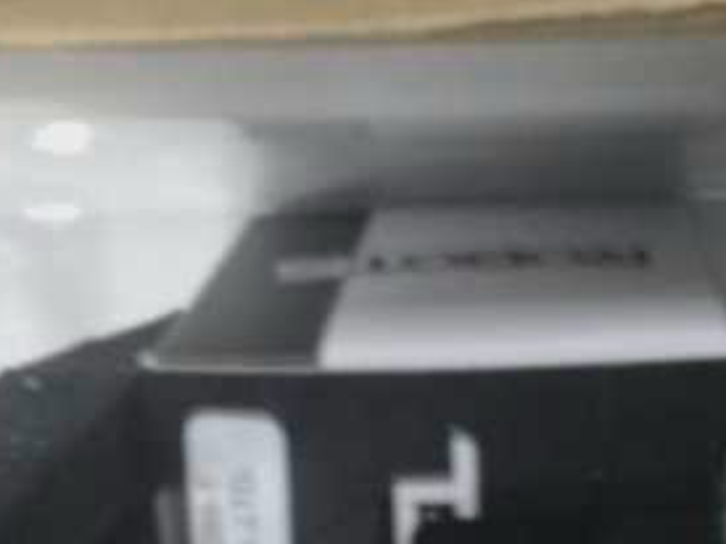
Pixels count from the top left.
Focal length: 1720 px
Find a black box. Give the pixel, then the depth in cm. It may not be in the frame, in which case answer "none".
460,534, 13.5cm
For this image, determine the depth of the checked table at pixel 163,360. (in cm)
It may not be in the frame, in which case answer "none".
none
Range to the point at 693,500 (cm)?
13.2cm
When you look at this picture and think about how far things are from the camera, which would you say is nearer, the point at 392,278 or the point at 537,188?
The point at 392,278
